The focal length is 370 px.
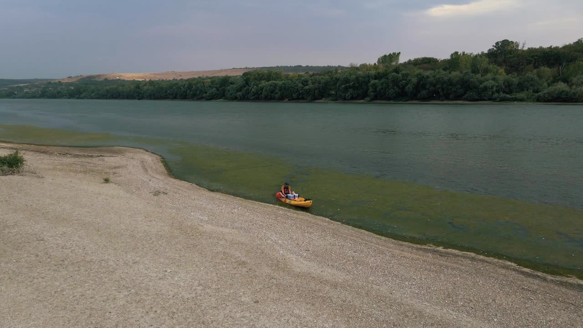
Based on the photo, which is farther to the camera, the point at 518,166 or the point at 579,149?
the point at 579,149

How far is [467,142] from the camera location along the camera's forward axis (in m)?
33.0

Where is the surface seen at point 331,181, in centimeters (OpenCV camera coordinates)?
(229, 100, 2081)

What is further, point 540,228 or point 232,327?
point 540,228

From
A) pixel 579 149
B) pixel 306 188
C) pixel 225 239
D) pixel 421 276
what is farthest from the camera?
pixel 579 149

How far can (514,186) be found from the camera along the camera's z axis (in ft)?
64.1

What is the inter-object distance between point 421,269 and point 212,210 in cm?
851

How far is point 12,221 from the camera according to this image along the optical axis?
41.4 feet

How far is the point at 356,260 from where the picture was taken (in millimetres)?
11047

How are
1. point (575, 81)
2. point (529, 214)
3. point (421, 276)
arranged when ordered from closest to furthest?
point (421, 276) → point (529, 214) → point (575, 81)

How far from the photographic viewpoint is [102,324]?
7.54 metres

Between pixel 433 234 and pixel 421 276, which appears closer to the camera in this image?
pixel 421 276

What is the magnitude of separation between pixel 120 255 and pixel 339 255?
21.2 ft

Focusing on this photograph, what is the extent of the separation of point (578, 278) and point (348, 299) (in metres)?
7.03

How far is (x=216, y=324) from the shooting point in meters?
7.71

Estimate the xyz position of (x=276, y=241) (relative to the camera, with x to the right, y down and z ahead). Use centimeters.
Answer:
(-51, 259, 1220)

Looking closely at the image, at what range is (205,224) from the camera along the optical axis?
13.5 meters

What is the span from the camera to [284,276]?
32.5ft

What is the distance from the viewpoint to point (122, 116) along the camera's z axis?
227ft

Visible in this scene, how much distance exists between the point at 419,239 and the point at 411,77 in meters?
73.0

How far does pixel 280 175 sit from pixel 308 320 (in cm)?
1464

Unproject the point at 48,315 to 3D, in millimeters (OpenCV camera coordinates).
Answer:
(-5149, 3193, 7738)

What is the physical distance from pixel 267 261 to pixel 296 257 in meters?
0.93
